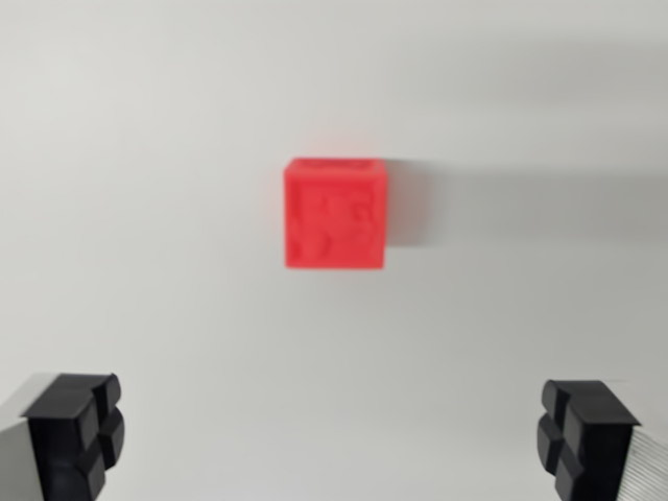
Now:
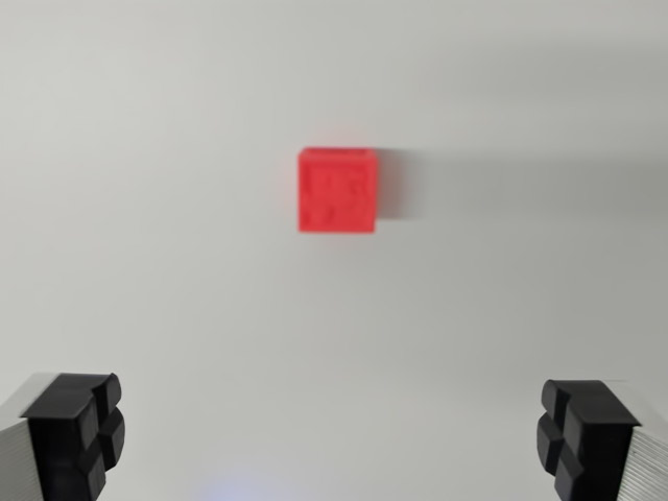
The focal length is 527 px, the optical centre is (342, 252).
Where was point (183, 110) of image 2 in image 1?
[140, 113]
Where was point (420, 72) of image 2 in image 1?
[438, 64]
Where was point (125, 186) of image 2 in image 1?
[71, 208]
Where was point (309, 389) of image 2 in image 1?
[302, 452]
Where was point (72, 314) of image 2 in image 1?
[11, 365]
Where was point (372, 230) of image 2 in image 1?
[379, 265]
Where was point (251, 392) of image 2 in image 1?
[231, 457]
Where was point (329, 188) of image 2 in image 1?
[325, 212]
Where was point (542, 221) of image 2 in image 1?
[589, 248]
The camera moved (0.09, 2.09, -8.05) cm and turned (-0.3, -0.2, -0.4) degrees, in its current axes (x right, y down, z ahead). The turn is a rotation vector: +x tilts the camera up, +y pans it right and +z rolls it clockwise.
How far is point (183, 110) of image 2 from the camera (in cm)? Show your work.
Same point in image 1: (140, 113)
Lens distortion: small
With the camera's turn undone = (140, 113) rotated by (0.3, 0.2, 0.4) degrees = (143, 109)
Shift in x = 143 - 183 = -40 px
Pixels from centre = 143 - 342 = -199 px
Depth = (focal length · move right - pixels from centre · move ahead) / shift = (527 · 0.09 - (-199) · (-8.05)) / (-40) = (47.43 - 1601.95) / (-40) = -1554.52 / (-40) = 38.9 cm
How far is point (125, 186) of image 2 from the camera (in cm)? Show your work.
Same point in image 1: (71, 208)
Lens distortion: small
With the camera's turn undone = (71, 208) rotated by (0.3, 0.2, 0.4) degrees = (74, 203)
Shift in x = 74 - 125 = -51 px
Pixels from centre = 74 - 342 = -268 px
Depth = (focal length · move right - pixels from centre · move ahead) / shift = (527 · 0.09 - (-268) · (-8.05)) / (-51) = (47.43 - 2157.4) / (-51) = -2109.97 / (-51) = 41.4 cm
